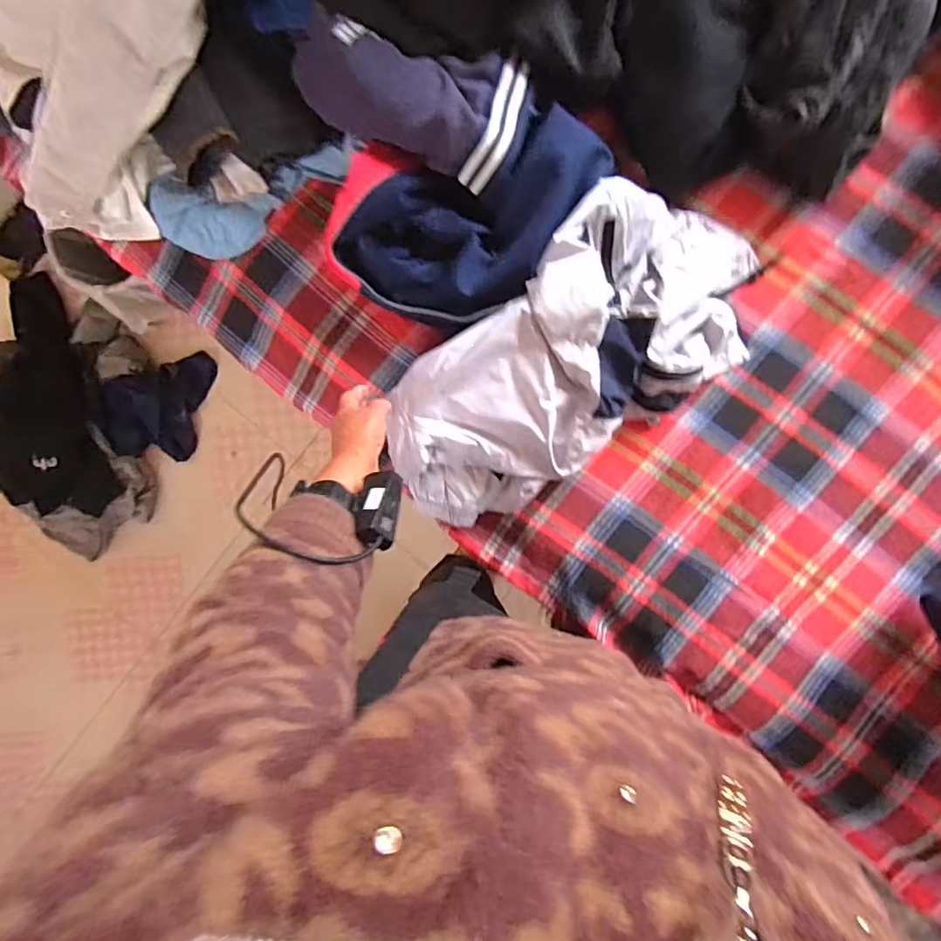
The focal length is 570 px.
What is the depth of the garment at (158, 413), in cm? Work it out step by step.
Endpoints: (99, 387), (212, 387)
Actual span ~ 25.5 cm
Span in pixels = 212 - 99 = 113 px
Distance from the camera = focal length * actual span / span in pixels = 570 * 25.5 / 113 = 128.6 cm
